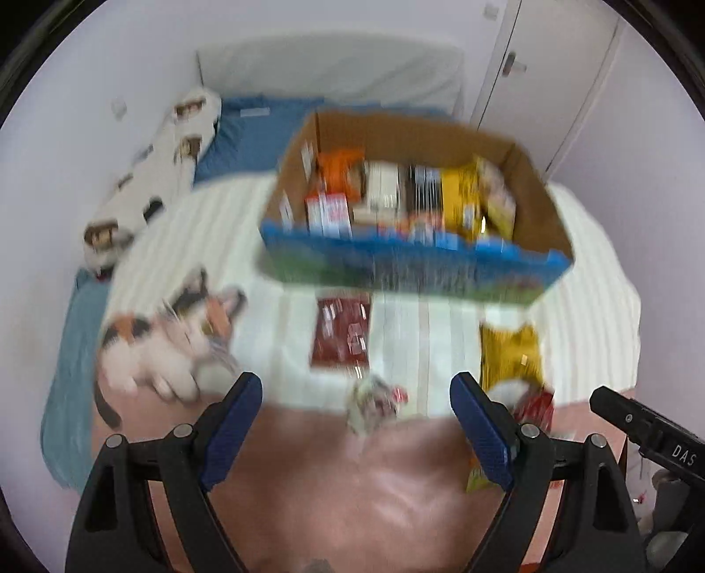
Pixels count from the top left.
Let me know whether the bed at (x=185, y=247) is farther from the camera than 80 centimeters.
No.
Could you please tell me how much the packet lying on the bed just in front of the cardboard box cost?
Sorry, I can't tell its price.
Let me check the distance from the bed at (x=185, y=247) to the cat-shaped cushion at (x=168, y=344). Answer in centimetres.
14.0
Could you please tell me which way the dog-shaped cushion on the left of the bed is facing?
It's cat-shaped, facing right.
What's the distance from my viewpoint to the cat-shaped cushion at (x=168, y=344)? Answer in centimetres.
27.4
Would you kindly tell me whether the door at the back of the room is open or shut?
It is shut.
